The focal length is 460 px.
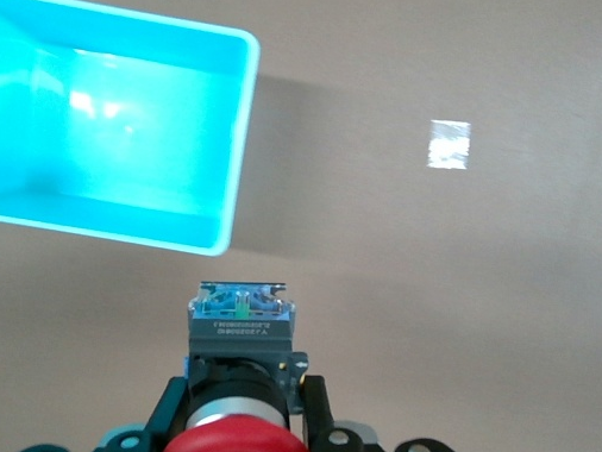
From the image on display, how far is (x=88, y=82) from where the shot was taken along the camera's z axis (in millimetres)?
276

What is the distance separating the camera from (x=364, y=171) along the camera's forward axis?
299 mm

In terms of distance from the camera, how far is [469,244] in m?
0.311

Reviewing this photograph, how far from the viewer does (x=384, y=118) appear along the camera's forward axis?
29.5cm

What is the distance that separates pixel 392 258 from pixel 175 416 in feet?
0.667

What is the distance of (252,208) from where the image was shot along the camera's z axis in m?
0.295

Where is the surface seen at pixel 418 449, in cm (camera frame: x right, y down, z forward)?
(2.8, 5.3, 11.0)

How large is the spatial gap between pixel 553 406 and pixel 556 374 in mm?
24

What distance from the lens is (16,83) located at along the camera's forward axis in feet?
0.848

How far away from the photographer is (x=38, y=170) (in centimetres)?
28.0

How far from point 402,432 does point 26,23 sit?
344mm

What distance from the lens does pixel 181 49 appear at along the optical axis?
0.245m

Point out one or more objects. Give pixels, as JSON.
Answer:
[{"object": "cyan box", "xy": [231, 135]}]

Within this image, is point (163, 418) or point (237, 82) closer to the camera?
point (163, 418)

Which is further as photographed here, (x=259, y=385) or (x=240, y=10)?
(x=240, y=10)

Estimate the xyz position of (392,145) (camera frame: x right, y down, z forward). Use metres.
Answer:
(0.058, -0.051, 0.298)

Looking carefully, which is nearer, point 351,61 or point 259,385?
point 259,385

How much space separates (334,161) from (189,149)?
92mm
